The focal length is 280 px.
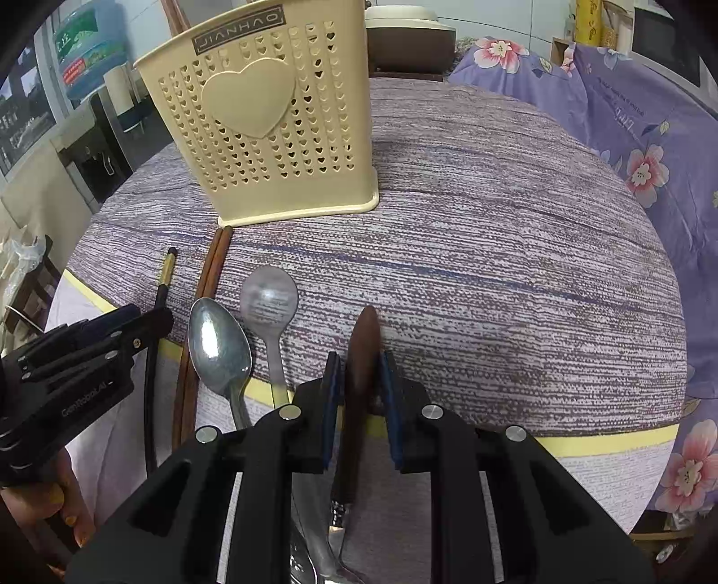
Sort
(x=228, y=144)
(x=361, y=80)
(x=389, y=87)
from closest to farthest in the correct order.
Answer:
1. (x=361, y=80)
2. (x=228, y=144)
3. (x=389, y=87)

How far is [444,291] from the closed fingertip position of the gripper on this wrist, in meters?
0.061

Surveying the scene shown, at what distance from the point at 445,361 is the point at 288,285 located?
0.091 meters

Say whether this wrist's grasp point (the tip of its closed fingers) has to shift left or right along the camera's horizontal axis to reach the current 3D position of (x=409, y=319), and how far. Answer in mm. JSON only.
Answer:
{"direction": "right", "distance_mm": 24}

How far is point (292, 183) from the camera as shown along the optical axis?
174 millimetres

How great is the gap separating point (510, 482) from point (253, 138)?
0.196 m

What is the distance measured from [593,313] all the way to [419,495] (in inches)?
5.72

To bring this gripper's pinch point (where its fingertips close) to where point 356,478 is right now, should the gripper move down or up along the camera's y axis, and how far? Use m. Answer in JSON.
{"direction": "down", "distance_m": 0.043}

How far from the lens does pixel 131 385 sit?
10.5 centimetres

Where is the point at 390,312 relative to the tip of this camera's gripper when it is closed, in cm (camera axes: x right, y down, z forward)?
(1.5, -2.5, 1.5)

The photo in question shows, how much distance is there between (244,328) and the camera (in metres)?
0.147

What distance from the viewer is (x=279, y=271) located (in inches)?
5.88

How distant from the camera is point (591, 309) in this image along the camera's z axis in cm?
12.8

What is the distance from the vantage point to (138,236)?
22.0cm

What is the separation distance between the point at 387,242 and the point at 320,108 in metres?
0.092

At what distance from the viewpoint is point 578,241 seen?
0.159 meters

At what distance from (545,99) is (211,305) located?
750 mm

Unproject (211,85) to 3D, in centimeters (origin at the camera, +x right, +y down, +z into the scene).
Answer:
(-8.3, -11.4, 10.5)

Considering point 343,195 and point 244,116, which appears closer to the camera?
point 244,116

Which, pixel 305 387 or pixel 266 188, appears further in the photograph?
pixel 266 188

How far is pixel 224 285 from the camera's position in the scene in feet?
0.549

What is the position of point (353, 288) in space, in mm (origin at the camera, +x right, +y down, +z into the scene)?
(-4, -1, 156)

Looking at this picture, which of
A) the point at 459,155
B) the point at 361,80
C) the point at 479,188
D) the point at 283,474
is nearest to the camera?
the point at 283,474

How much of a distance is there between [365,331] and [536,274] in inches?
4.46

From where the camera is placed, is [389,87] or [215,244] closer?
[215,244]

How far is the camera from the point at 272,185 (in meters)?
0.174

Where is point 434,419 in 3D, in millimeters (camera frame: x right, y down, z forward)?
(21, 37, 71)
